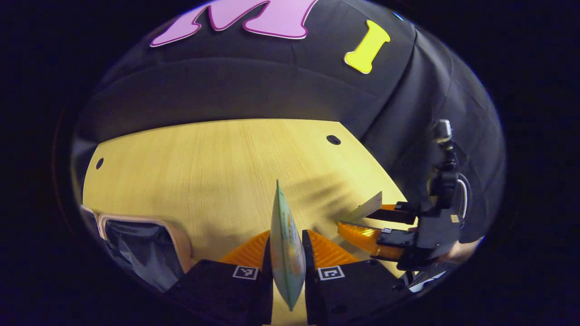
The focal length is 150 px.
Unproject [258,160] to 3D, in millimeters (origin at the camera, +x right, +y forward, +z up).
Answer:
(-73, 328, 12)

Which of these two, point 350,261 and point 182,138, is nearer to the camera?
point 350,261

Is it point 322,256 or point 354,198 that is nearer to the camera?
point 322,256

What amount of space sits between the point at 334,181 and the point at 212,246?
0.305 m

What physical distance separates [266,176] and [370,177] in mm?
304

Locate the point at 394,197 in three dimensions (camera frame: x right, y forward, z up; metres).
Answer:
(0.326, 0.355, -0.115)

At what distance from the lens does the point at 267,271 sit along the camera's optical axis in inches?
2.72

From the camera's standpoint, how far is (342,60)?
0.296 m

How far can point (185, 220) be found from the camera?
0.622ft

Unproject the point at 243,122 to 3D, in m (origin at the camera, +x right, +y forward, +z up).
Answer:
(-0.143, 0.413, 0.150)

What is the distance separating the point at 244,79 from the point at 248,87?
3.2cm

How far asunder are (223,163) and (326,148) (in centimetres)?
29.0

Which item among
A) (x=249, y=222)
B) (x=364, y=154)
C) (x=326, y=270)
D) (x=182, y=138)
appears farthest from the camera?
(x=364, y=154)

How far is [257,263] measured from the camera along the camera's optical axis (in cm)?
7.7

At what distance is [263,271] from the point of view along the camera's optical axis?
6.8 cm

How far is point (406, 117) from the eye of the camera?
52.9 cm

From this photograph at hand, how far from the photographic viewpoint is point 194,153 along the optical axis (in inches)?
11.52

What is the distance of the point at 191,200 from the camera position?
0.720 feet

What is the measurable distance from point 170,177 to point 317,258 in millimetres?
319

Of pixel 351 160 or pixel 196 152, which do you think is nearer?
pixel 196 152

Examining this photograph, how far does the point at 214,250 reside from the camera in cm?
17.3

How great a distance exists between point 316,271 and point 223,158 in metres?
0.307

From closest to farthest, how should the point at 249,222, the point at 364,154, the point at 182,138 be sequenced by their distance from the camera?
the point at 249,222 → the point at 182,138 → the point at 364,154
